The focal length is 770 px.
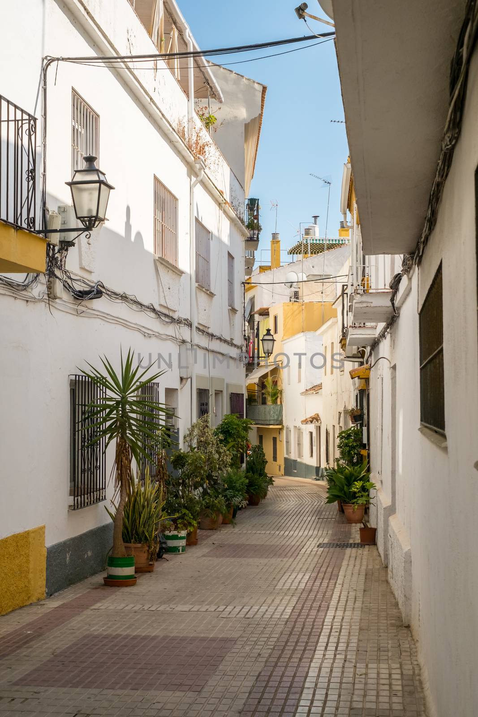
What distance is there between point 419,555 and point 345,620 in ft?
6.01

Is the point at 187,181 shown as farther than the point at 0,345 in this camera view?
Yes

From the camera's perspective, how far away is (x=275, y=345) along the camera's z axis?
40531mm

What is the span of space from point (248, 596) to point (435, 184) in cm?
566

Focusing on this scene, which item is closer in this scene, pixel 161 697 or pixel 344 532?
pixel 161 697

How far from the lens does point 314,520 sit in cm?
1587

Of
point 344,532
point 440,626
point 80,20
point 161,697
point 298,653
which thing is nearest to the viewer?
point 440,626

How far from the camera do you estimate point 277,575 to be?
32.7 feet

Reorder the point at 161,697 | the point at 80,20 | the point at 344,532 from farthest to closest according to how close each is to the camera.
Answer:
the point at 344,532
the point at 80,20
the point at 161,697

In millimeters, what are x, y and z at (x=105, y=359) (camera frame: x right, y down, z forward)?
(-1800, 15, 10375)

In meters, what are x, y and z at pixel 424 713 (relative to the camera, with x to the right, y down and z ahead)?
(1.23, 2.35, 5.12)

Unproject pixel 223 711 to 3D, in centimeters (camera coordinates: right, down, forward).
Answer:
(-11, 238, 520)

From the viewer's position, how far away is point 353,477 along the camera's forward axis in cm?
1531

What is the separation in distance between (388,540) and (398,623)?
233 cm

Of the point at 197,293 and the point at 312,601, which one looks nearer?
the point at 312,601

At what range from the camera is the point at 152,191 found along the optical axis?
12.8m

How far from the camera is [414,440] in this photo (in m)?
6.85

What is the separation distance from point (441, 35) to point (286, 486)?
24119 mm

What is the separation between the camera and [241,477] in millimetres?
15477

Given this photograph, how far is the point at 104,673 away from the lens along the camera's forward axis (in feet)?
19.6

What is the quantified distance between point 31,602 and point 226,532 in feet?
20.9

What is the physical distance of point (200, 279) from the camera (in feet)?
53.9

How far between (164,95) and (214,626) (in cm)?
922
